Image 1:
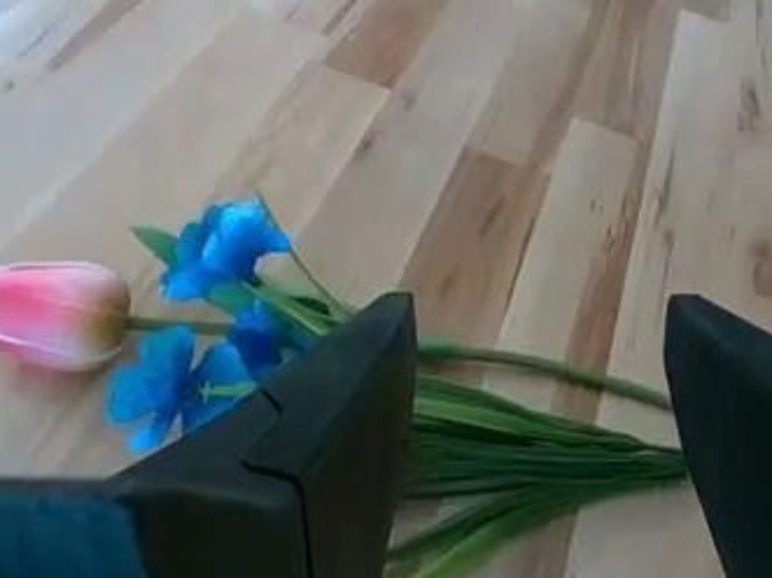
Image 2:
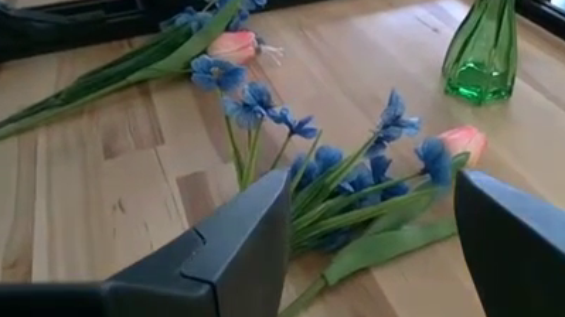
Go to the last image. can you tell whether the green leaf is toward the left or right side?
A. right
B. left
A. right
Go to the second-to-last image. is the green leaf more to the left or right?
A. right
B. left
B. left
